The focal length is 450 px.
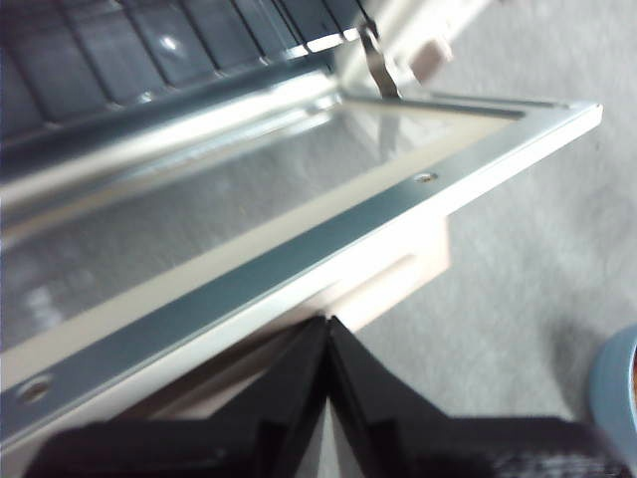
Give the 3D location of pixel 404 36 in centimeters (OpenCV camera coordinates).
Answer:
(3.8, -9.9, 22.1)

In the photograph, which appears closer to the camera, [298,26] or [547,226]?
[298,26]

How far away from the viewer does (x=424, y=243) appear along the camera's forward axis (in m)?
0.145

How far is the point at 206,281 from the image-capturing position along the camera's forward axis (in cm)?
12.7

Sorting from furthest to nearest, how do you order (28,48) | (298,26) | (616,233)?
(616,233)
(298,26)
(28,48)

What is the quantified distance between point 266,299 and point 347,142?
0.507 feet

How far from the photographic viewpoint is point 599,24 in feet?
1.547

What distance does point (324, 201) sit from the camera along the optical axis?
15.3 centimetres

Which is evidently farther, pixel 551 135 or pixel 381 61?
pixel 381 61

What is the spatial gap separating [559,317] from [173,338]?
0.335 m

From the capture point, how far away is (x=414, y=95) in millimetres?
241

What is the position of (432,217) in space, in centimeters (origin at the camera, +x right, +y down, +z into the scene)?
(3.1, -0.6, 13.1)

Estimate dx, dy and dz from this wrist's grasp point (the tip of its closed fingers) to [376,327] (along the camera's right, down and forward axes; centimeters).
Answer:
(3.3, 2.9, 18.0)

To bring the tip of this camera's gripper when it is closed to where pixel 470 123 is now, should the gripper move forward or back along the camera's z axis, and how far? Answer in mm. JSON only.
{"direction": "forward", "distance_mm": 62}

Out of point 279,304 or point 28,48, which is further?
point 28,48

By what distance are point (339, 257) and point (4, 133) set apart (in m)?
0.192

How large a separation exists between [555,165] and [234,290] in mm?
367

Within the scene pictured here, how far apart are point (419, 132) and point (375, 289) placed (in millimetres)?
87

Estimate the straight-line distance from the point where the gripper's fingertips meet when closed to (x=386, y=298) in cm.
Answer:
3.2

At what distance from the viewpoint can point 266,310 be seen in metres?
0.111

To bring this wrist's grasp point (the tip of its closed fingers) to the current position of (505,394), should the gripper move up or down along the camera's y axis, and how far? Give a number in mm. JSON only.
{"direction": "down", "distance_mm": 80}

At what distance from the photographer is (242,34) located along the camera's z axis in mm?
251

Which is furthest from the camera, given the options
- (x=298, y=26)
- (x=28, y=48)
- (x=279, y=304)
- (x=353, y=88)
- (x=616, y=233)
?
(x=616, y=233)

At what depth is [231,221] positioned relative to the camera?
235 millimetres

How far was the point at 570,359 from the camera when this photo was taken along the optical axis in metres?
0.349

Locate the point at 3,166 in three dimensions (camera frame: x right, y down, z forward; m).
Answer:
(-0.156, -0.035, 0.220)

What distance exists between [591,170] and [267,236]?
377mm
